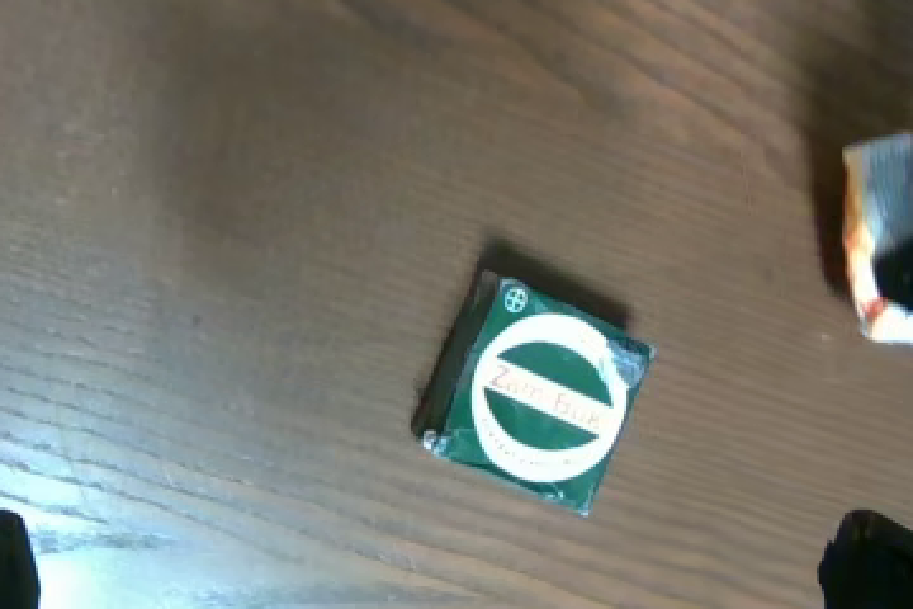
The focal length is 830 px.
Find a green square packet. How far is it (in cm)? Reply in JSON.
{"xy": [543, 369], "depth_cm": 27.0}
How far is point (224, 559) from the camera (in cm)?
26.5
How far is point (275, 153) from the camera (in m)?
0.269
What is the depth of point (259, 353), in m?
0.268
